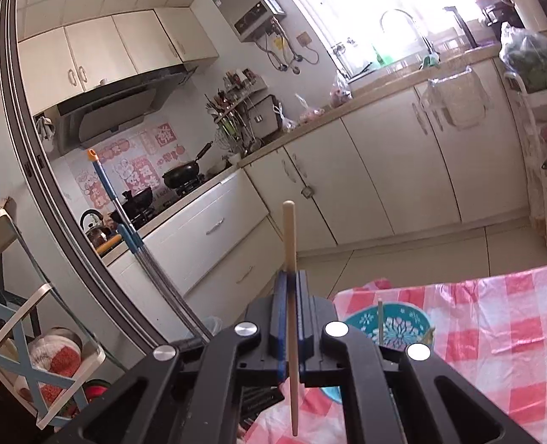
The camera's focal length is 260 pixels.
Prompt: Give me the range from the camera to the point at (268, 157). (Unit: m)
Response: 1.42 meters.

Prompt: Give me the range from the camera to the point at (437, 52). (Unit: m)
Response: 1.01 meters.

Prompt: Give me the range from the camera to the point at (209, 155). (Unit: m)
Response: 2.05 meters.

Prompt: Give me the range from the camera to the point at (175, 129). (Unit: m)
Response: 1.89 meters.

Prompt: Give me the range from the camera to the point at (184, 332). (Unit: m)
Response: 1.17 meters.

Prompt: Give me the range from the camera to the point at (154, 14). (Unit: m)
Response: 1.39 meters.

Prompt: Is the point at (316, 213) less than 4 meters away from where the picture was taken?
Response: Yes.

Prompt: What's the as-the-crow-flies distance from the point at (154, 14) to the point at (184, 332), in m?
Response: 2.23 meters.

